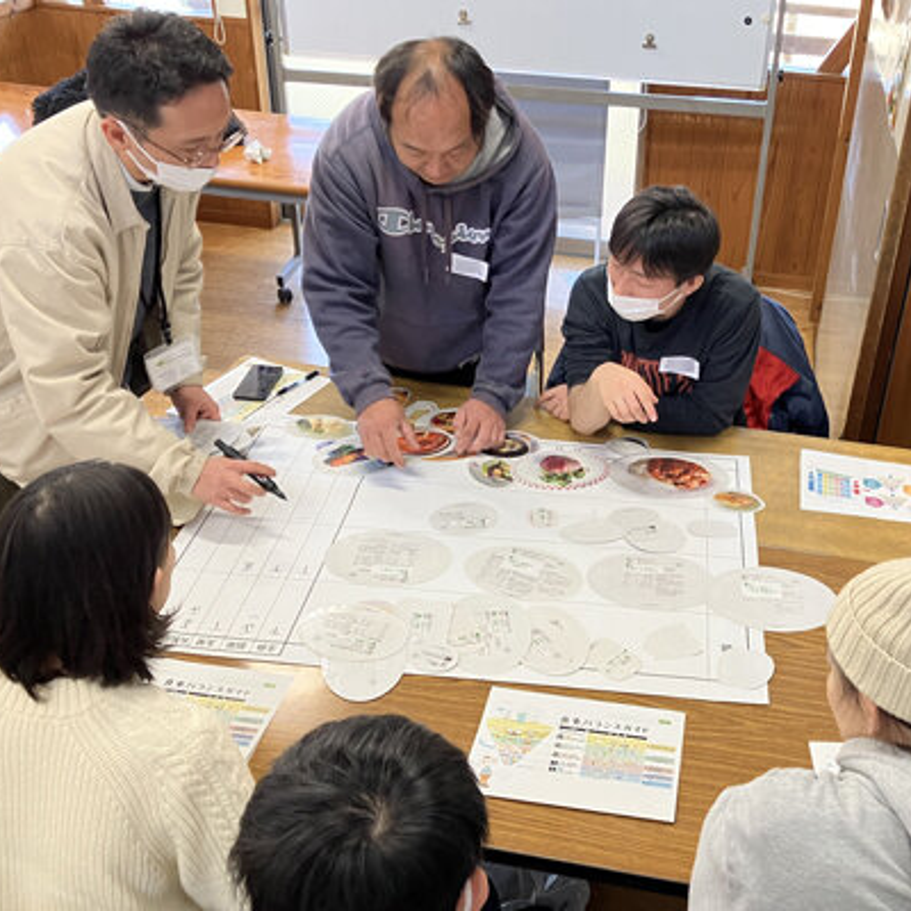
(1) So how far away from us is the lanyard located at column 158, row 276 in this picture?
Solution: around 7.4 ft
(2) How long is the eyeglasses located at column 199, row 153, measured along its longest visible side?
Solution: around 0.5 ft
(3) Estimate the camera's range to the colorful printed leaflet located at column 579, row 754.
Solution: around 5.7 ft
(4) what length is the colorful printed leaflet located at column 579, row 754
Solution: around 0.8 ft
